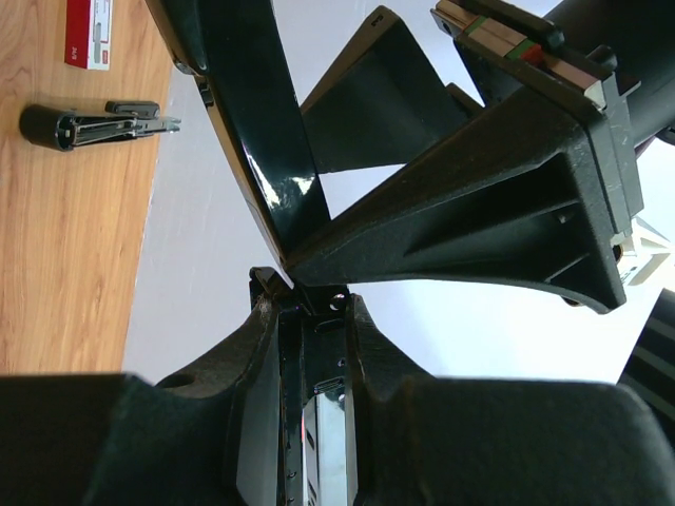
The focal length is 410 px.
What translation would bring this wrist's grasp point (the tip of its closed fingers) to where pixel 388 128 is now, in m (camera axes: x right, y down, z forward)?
(0.030, -0.072, 0.027)

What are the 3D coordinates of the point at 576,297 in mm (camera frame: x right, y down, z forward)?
(87, 17, 146)

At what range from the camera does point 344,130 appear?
170mm

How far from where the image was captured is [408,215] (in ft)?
0.36

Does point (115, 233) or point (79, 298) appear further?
point (115, 233)

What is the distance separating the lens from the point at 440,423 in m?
0.03

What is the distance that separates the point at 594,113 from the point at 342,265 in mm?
72

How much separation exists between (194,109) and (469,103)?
0.50 metres

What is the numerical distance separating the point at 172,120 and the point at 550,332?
0.70 metres

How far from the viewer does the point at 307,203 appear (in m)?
0.12

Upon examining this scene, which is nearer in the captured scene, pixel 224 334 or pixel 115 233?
pixel 115 233

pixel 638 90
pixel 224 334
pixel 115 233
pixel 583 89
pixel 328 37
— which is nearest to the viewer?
pixel 583 89

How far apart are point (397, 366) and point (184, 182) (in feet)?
1.93

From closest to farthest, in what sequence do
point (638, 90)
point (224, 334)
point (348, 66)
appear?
point (638, 90)
point (348, 66)
point (224, 334)

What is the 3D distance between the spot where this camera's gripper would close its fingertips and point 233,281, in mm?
533

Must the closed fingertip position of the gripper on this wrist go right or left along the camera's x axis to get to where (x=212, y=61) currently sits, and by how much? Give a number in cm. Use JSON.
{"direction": "left", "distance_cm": 2.2}

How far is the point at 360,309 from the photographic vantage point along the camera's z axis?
0.13m

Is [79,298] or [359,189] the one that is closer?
[79,298]

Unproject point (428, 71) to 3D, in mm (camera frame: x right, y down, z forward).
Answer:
(38, -73, 166)

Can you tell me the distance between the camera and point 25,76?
25.9 centimetres

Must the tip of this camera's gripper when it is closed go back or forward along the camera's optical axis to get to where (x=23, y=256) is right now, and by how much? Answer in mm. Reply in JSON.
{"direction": "forward", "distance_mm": 156}

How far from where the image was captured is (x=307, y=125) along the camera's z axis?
16.4 centimetres

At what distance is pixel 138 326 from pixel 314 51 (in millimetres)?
504

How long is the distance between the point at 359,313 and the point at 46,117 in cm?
26.4

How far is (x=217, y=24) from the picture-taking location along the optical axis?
3.65 inches

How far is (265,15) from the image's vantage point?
0.10m

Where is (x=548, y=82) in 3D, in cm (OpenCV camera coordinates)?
(5.1, -4.0, 9.6)
